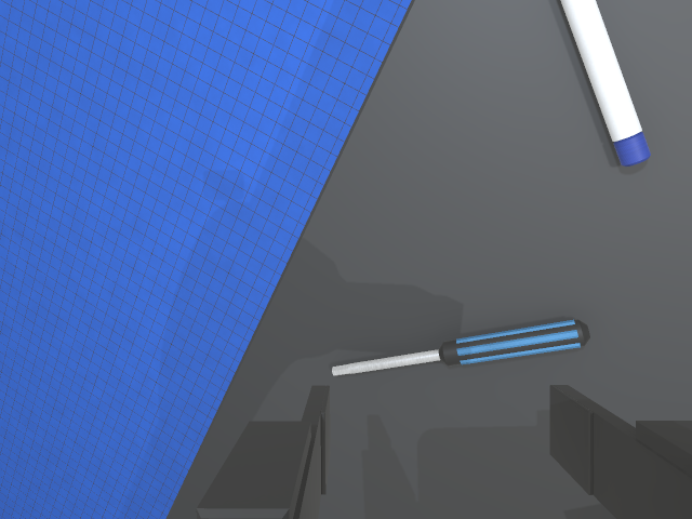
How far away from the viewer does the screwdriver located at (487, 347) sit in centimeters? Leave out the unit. 24.0
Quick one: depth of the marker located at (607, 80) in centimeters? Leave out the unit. 19.8
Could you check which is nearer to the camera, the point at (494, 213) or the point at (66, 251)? point at (494, 213)
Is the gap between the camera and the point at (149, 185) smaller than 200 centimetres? yes
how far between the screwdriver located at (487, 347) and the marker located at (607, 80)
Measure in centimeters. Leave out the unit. 12.5
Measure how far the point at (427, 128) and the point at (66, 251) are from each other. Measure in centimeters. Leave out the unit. 160.2
